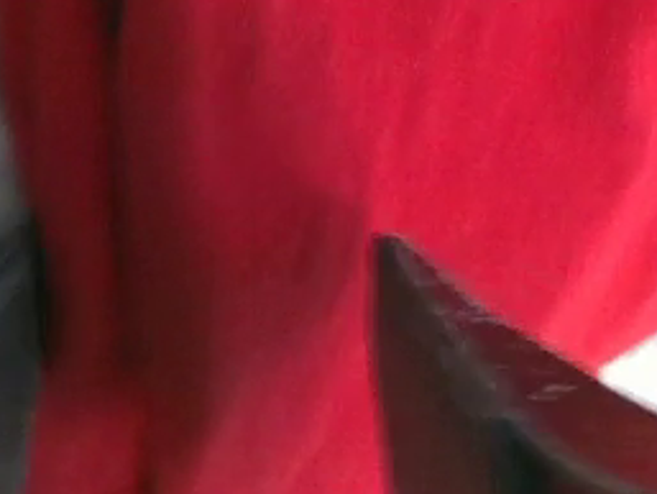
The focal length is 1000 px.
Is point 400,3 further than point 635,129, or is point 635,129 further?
point 635,129

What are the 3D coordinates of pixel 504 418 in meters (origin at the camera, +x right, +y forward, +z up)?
(0.014, 0.084, -0.014)

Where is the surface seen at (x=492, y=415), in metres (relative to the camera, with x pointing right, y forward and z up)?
(0.013, 0.085, -0.013)

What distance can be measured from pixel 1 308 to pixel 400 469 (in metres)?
0.053

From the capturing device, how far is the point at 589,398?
0.298 feet

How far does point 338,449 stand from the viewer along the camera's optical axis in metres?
0.181

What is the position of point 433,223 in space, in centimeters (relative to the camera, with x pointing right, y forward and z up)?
(1.8, 17.3, 0.4)

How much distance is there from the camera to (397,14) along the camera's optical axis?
0.479 feet

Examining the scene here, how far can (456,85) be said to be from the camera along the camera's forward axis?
0.162m

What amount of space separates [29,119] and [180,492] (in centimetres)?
6.3

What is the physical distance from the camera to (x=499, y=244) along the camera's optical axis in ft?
0.603

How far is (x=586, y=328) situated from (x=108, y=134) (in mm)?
123

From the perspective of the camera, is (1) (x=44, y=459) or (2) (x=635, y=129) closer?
(1) (x=44, y=459)

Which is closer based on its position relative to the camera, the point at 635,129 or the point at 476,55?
the point at 476,55

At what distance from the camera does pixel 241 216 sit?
0.136m

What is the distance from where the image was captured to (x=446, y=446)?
0.327 feet

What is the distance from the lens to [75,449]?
153mm

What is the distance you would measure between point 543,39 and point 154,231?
0.253 feet

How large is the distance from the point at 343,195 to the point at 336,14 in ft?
0.096

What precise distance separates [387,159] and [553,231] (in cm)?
4.5

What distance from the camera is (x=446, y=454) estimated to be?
0.100 meters
